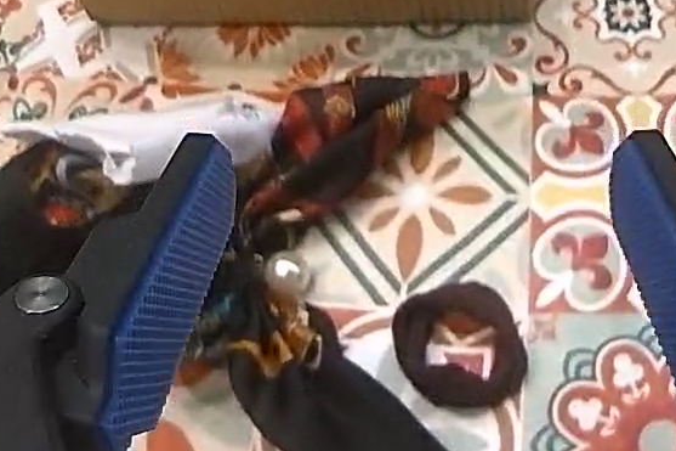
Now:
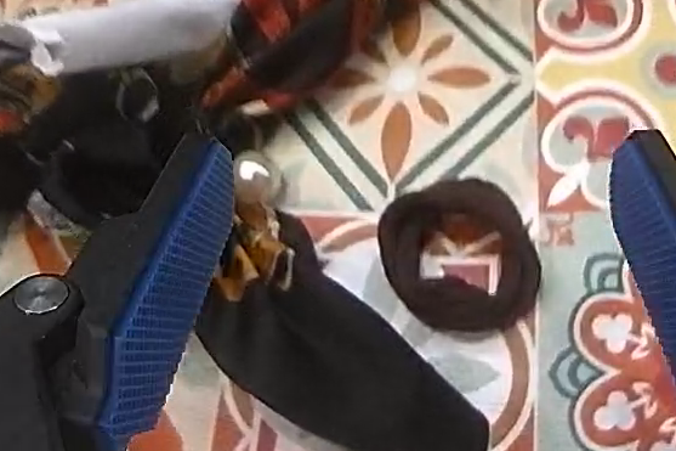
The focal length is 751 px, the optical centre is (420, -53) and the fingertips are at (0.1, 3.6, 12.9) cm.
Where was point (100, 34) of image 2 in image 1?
[158, 145]
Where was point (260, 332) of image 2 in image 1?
[292, 403]
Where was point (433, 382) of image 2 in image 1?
[434, 448]
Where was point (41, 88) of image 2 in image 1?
[108, 192]
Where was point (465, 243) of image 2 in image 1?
[464, 336]
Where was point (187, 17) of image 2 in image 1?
[233, 135]
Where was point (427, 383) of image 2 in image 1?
[429, 449]
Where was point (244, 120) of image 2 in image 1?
[279, 225]
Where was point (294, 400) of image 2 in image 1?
out of view
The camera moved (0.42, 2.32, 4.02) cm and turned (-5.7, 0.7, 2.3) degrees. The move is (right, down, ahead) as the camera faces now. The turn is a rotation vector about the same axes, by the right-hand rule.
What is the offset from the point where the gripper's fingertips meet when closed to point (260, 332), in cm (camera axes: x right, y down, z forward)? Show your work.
Match in image 1: (292, 403)
Lens distortion: significant, but it mostly cancels in the depth
Without the rotation = (292, 403) rotated by (5.7, -0.7, -2.3) degrees = (306, 312)
Disparity in x = 306 - 260 = 46 px
Pixels from centre = 306 - 420 = -114 px
Depth = (focal length × move right - pixels from centre × move ahead) / disparity = (751 × 0.42 - (-114) × 4.02) / 46 = (315.42 - (-458.28)) / 46 = 773.7 / 46 = 16.8 cm
Right of the camera ≈ -4.0 cm
Down from the camera ≈ 9.7 cm
From the fingertips = (right, down, depth) - fingertips = (-4.0, 9.7, 16.8) - (0.1, 3.6, 12.9) = (-4.1, 6.1, 3.9) cm
Between the fingers? no
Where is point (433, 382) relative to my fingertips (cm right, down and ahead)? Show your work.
Match in image 1: (434, 448)
Lens distortion: too large to triangulate
Depth ≈ 16.2 cm
Right of the camera ≈ 0.3 cm
Down from the camera ≈ 10.6 cm
From the fingertips = (right, down, depth) - fingertips = (0.3, 10.6, 16.2) - (0.1, 3.6, 12.9) = (0.2, 7.0, 3.3) cm
Between the fingers? no
